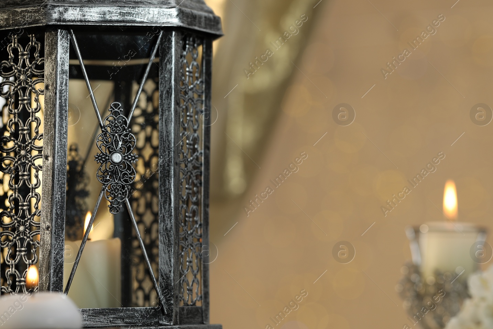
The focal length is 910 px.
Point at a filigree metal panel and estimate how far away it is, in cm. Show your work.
Pixel: (191, 171)
Edges: (189, 304), (191, 37)
Size in the image = sqrt((191 - 189)^2 + (304 - 37)^2) = 267 px
Actual size ≈ 17.0 cm
Distance = focal length * actual size / size in the image = 910 * 17.0 / 267 = 57.9 cm
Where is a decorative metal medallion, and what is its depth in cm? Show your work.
Pixel: (117, 158)
Edges: (115, 102), (117, 212)
Size in the image = sqrt((117 - 115)^2 + (212 - 102)^2) = 110 px
Actual size ≈ 6.7 cm
Distance = focal length * actual size / size in the image = 910 * 6.7 / 110 = 55.4 cm
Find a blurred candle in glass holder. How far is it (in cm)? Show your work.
Pixel: (448, 240)
Edges: (444, 272), (453, 182)
Size in the image = sqrt((453 - 444)^2 + (272 - 182)^2) = 90 px
Actual size ≈ 6.8 cm
Distance = focal length * actual size / size in the image = 910 * 6.8 / 90 = 68.8 cm
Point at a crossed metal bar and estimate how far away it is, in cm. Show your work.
Pixel: (104, 188)
Edges: (71, 31), (163, 311)
Size in the image = sqrt((163 - 71)^2 + (311 - 31)^2) = 295 px
Actual size ≈ 17.8 cm
Distance = focal length * actual size / size in the image = 910 * 17.8 / 295 = 54.9 cm
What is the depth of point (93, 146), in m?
0.557
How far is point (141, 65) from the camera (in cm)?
57.0
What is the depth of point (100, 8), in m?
0.551
